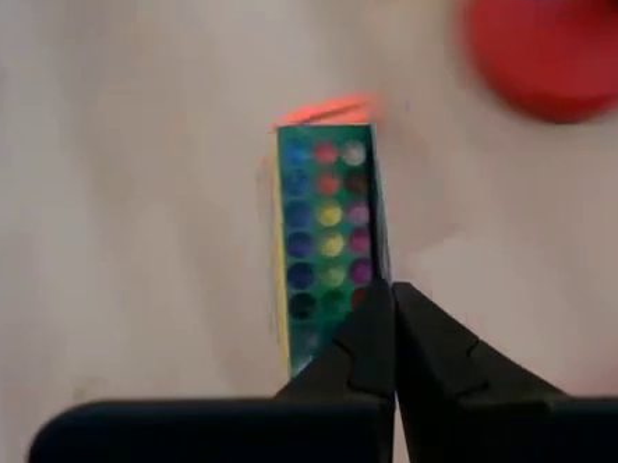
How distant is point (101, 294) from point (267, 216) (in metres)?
0.12

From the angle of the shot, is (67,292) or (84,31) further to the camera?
(84,31)

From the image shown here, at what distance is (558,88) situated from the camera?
27.4 cm

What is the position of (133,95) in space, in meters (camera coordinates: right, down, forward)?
(-0.129, -0.101, 0.348)

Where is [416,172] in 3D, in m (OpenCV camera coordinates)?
(0.074, -0.040, 0.303)

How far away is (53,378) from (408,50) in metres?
0.33

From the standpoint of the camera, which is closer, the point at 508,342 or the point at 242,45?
the point at 508,342

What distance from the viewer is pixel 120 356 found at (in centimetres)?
30.4

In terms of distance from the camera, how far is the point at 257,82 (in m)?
0.34

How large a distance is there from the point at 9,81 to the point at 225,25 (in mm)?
171

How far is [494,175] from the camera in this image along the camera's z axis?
0.29m

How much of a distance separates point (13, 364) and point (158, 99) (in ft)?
0.67

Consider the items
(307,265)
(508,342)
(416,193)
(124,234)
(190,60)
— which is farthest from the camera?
(190,60)

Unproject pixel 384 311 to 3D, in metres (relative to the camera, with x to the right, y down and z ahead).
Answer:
(0.014, 0.015, 0.085)

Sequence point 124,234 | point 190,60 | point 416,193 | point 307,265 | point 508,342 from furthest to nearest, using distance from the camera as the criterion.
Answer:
point 190,60 > point 124,234 > point 416,193 > point 508,342 > point 307,265

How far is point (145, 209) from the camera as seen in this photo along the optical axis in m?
0.33

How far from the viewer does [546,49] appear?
0.28m

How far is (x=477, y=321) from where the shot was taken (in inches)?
10.84

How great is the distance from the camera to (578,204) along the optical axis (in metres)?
0.28

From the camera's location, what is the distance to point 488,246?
285mm

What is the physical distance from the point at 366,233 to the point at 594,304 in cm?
22.0

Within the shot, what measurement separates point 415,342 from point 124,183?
0.30 meters

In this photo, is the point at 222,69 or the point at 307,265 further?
the point at 222,69
